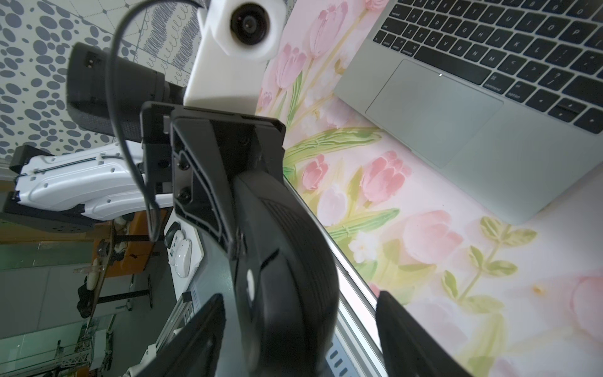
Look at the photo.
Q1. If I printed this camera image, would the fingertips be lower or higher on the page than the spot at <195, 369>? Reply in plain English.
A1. In the camera image, the fingertips appear higher than the spot at <195, 369>.

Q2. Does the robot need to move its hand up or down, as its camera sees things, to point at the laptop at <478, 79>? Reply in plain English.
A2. Camera frame says up.

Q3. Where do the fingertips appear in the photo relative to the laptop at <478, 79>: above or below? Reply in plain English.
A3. The fingertips appear below the laptop at <478, 79> in the photo.

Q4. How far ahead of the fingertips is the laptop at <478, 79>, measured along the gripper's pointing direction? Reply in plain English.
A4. About 20.3 cm.

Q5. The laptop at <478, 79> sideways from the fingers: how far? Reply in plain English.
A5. About 20.2 cm to the right.

